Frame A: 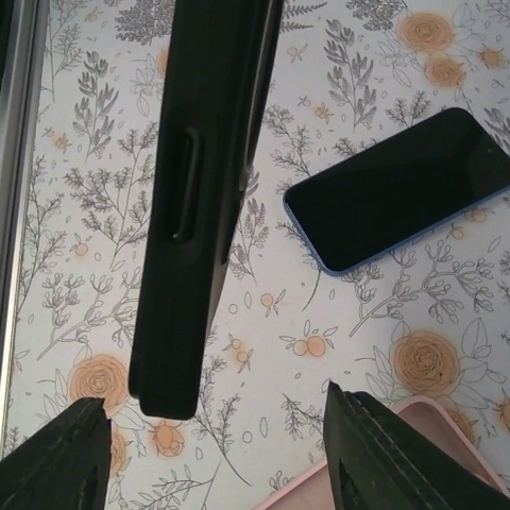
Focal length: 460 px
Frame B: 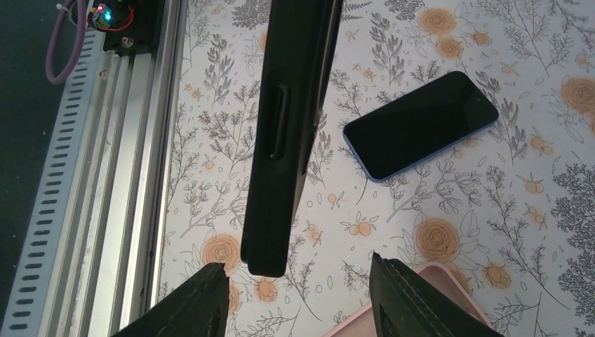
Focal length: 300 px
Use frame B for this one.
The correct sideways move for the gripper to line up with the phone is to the right.
